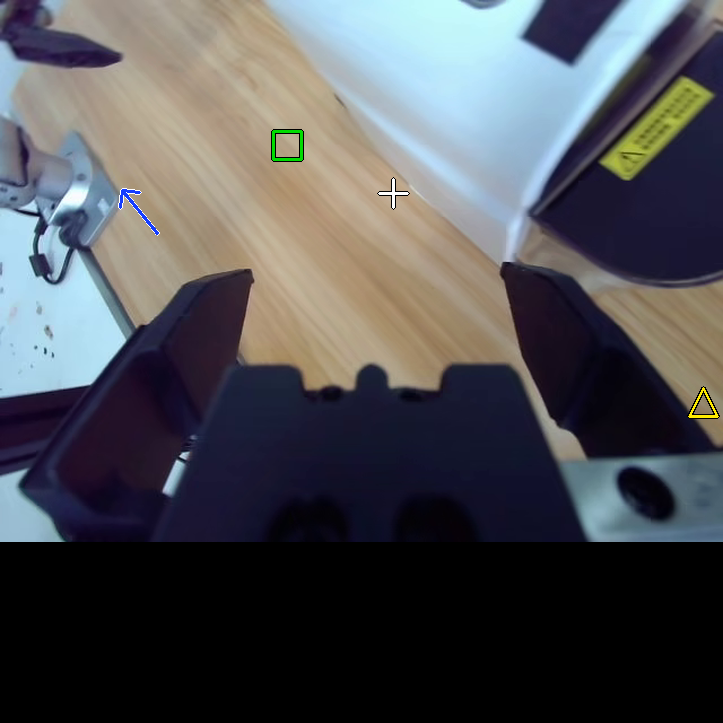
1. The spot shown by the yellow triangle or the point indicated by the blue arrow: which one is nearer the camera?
the spot shown by the yellow triangle
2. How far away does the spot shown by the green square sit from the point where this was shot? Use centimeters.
39.3 cm
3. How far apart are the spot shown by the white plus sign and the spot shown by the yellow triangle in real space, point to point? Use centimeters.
30.6 cm
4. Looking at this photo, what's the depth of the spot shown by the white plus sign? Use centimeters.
34.3 cm
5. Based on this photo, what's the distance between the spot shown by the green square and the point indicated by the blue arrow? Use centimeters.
28.2 cm
